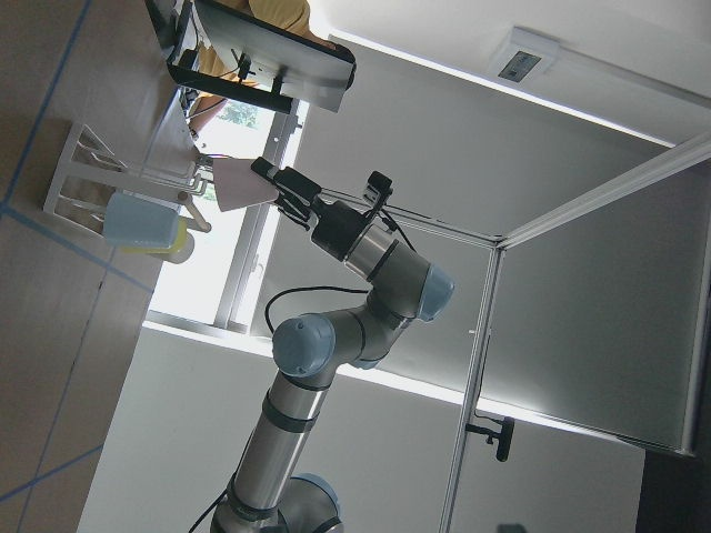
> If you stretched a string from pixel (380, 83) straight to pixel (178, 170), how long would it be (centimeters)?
The distance is about 183.3 cm.
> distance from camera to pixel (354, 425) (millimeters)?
2543 mm from the camera.
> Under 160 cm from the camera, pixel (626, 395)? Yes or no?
No
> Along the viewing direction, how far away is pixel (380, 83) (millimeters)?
I'd say 2842 mm.
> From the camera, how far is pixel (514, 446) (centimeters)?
Approximately 268.9 cm.
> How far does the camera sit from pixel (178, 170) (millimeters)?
Maybe 1284 mm.
